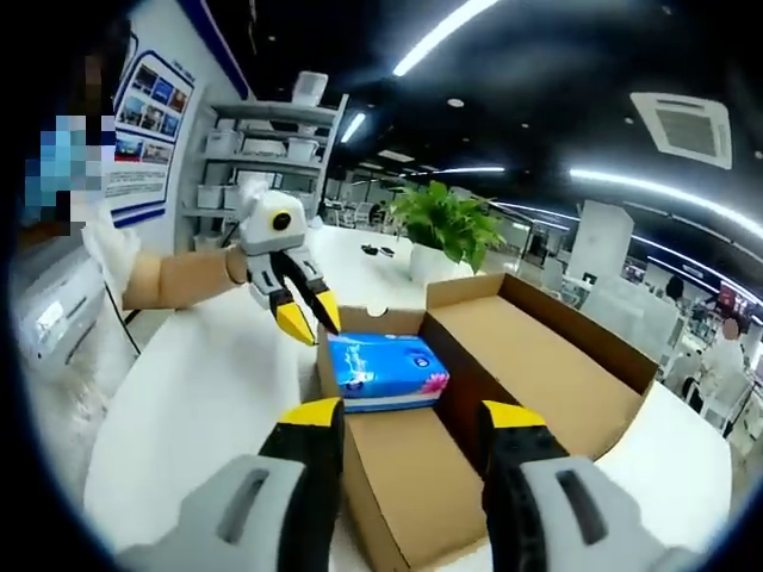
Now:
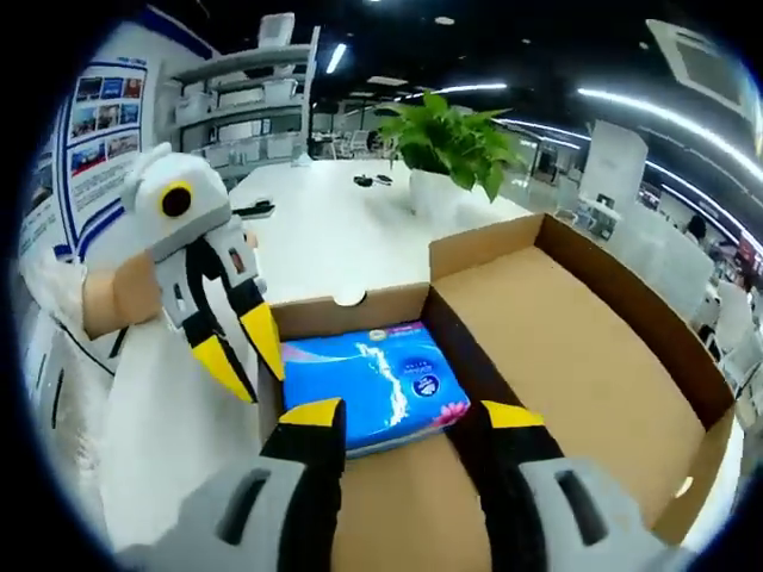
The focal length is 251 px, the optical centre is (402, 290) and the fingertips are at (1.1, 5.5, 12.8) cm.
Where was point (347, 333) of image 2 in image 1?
[369, 334]
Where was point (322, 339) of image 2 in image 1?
[352, 333]
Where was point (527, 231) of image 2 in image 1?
[493, 284]
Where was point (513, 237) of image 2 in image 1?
[484, 287]
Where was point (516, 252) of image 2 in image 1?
[486, 298]
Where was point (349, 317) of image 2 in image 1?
[373, 324]
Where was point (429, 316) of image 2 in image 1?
[424, 332]
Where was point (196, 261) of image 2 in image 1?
[276, 263]
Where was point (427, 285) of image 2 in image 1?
[423, 311]
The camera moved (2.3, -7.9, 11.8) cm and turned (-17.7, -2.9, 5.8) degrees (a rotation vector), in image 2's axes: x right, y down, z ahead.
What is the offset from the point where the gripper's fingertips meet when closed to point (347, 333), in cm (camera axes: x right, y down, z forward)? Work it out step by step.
Same point in image 1: (369, 334)
Lens distortion: small
Corrected for the turn = (369, 334) rotated by (17.7, 2.9, -5.8) degrees = (383, 258)
Shift in y = 258 − 333 = -75 px
Pixels from centre = 258 − 290 = -32 px
Depth = (focal length × move down − pixels from centre × move ahead) ÷ shift = (251 × (-7.9) − (-32) × 11.8) ÷ (-75) = (-1982.9 − (-377.6)) ÷ (-75) = -1605.3 ÷ (-75) = 21.4 cm
Right of the camera ≈ -4.8 cm
Down from the camera ≈ 3.8 cm
From the fingertips = (right, down, depth) − fingertips = (-4.8, 3.8, 21.4) − (1.1, 5.5, 12.8) = (-5.9, -1.7, 8.6) cm
Between the fingers? no
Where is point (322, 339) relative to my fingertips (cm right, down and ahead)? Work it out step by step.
Same point in image 1: (352, 333)
Lens distortion: small
Corrected for the turn = (352, 333) rotated by (17.7, 2.9, -5.8) degrees = (366, 259)
Shift in y = 259 − 339 = -80 px
Pixels from centre = 259 − 290 = -31 px
Depth = (focal length × move down − pixels from centre × move ahead) ÷ shift = (251 × (-7.9) − (-31) × 11.8) ÷ (-80) = (-1982.9 − (-365.8)) ÷ (-80) = -1617.1 ÷ (-80) = 20.2 cm
Right of the camera ≈ -6.8 cm
Down from the camera ≈ 4.1 cm
From the fingertips = (right, down, depth) − fingertips = (-6.8, 4.1, 20.2) − (1.1, 5.5, 12.8) = (-7.9, -1.4, 7.4) cm
Between the fingers? no
